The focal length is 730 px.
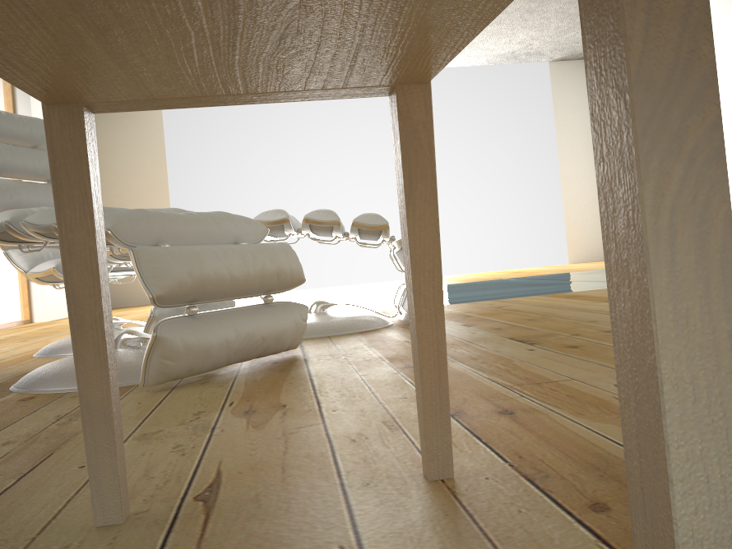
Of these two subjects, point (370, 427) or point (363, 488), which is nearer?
point (363, 488)

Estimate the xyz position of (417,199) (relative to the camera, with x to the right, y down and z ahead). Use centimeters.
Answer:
(5, -7, 70)

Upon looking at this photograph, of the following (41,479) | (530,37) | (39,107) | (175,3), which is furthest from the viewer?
(530,37)

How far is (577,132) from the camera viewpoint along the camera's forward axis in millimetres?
8675

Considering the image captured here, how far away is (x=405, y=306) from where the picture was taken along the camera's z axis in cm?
249

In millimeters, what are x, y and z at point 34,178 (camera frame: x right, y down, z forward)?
(-1341, -389, 2967)

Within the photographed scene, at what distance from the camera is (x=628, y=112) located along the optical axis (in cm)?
29

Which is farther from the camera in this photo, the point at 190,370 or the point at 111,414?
the point at 190,370

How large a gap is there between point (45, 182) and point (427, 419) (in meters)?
2.75

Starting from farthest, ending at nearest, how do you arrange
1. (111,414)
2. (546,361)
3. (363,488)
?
(546,361) > (363,488) > (111,414)

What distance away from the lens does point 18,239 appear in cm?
176

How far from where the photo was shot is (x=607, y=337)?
1692 millimetres

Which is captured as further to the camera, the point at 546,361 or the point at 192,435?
the point at 546,361

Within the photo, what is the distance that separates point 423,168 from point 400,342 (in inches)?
52.7

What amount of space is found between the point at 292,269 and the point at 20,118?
172 centimetres

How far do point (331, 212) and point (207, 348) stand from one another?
919mm

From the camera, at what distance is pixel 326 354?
188cm

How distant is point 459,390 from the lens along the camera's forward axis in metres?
1.20

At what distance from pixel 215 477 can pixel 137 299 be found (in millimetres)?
7639

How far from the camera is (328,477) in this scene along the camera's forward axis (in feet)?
2.56

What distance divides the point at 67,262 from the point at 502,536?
44 cm

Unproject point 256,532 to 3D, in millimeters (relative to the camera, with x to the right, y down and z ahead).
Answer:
(-94, 222, 638)

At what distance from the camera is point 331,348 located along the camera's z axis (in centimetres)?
202
